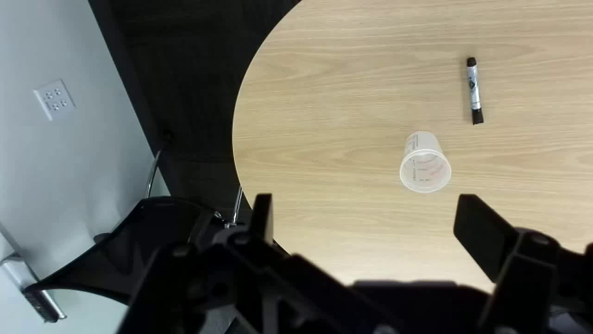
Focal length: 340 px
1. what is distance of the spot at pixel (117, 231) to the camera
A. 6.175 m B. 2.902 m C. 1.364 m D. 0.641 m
C
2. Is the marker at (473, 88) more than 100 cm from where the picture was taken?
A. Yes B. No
B
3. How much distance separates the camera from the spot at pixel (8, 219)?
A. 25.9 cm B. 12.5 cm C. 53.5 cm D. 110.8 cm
D
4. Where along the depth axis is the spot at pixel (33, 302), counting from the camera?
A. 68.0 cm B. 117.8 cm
B
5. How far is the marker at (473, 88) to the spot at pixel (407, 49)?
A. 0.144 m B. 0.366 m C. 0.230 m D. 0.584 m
A
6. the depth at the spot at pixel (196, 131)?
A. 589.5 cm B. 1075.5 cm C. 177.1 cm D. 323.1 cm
C
